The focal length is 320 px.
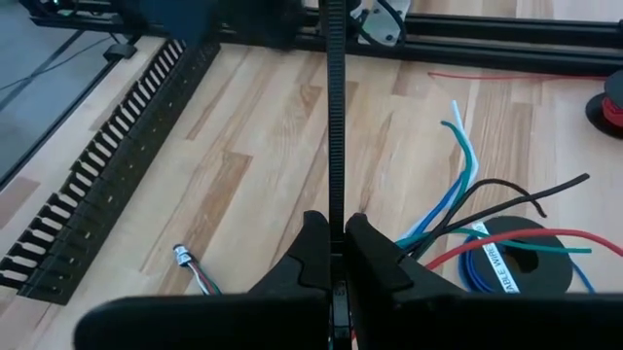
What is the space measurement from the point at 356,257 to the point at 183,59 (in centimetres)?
44.0

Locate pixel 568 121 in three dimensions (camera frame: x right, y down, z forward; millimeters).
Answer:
(275, -58, 328)

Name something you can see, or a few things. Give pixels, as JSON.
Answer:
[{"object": "black ziptie", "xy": [336, 117]}]

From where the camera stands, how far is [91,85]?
500 mm

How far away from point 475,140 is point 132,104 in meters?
0.412

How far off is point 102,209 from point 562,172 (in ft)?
1.537

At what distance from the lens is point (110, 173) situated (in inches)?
13.42

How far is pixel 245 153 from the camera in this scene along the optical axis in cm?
37.5

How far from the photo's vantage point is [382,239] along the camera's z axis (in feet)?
0.269

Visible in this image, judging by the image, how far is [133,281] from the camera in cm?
31.0

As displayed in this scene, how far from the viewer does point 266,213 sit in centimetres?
32.7

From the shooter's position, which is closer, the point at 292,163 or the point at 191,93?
the point at 292,163

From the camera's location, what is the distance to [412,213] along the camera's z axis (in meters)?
0.302

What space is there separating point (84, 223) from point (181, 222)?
94mm

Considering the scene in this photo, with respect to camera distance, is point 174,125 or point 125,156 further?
point 174,125

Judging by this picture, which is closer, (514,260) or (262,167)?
(514,260)

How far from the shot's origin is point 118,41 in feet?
1.825

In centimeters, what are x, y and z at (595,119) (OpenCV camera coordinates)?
(29.5, -5.8, 32.0)
